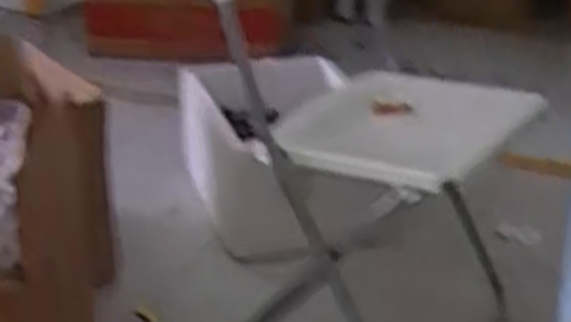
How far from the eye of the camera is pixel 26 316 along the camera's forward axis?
1.524 m

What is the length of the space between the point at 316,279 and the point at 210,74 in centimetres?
68.6

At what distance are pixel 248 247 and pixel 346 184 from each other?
64.4 centimetres

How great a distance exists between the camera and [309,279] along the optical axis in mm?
2085

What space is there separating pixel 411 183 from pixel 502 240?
87.0 cm

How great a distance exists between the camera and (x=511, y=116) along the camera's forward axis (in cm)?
180.9

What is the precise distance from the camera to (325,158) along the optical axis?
5.285 feet

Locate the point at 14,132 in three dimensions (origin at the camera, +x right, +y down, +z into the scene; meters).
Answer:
(-0.417, -0.044, 1.753)

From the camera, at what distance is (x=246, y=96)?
2510mm

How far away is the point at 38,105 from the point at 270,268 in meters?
0.538

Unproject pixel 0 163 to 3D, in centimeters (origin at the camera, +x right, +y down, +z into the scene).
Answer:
(-40.4, 0.4, 162.0)

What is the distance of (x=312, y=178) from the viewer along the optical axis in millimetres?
1726

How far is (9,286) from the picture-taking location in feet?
5.054

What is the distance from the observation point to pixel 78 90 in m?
2.061

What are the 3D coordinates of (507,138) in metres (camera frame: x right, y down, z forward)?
(0.355, -0.036, 1.781)

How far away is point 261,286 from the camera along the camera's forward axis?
2212mm
